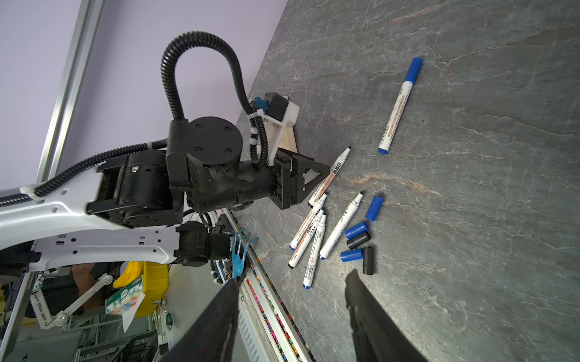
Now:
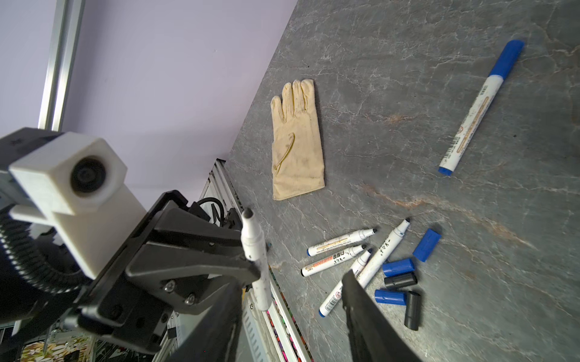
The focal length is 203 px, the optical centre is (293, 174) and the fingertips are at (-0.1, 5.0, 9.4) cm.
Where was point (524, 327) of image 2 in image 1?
[439, 252]
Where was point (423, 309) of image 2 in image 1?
[376, 258]
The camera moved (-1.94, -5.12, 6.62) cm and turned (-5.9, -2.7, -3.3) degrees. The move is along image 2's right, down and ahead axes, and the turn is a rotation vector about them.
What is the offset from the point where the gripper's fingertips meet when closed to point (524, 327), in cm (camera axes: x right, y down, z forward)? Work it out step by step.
Same point in image 1: (439, 252)
Lens distortion: small
With the camera's turn undone = (439, 252) rotated by (5.9, 2.7, 3.3) degrees = (444, 240)
Parallax in y = 240 - 327 = -87 px
Pixels from centre = 240 - 174 = 66 px
Depth = (focal length * move down - pixels from centre * move ahead) / parallax = (203 * (-5.12) - 66 * 6.62) / (-87) = (-1039.36 - 436.92) / (-87) = -1476.28 / (-87) = 17.0 cm
Right of the camera: about 19.3 cm
Down from the camera: about 12.1 cm
Offset = (right, down, depth) - fingertips = (19.3, 12.1, 17.0) - (-0.1, 5.0, 9.4) = (19.4, 7.1, 7.6) cm
Between the fingers? no
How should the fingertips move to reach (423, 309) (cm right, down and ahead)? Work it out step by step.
Same point in image 1: (376, 258)
Lens distortion: small
With the camera's turn undone = (376, 258) rotated by (5.9, 2.7, 3.3) degrees = (380, 241)
Parallax in y = 241 - 309 = -68 px
Pixels from centre = 241 - 174 = 67 px
Depth = (focal length * move down - pixels from centre * move ahead) / parallax = (203 * (-5.12) - 67 * 6.62) / (-68) = (-1039.36 - 443.54) / (-68) = -1482.9 / (-68) = 21.8 cm
Right of the camera: about 13.9 cm
Down from the camera: about 13.6 cm
Offset = (right, down, depth) - fingertips = (13.9, 13.6, 21.8) - (-0.1, 5.0, 9.4) = (14.0, 8.6, 12.4) cm
Between the fingers? no
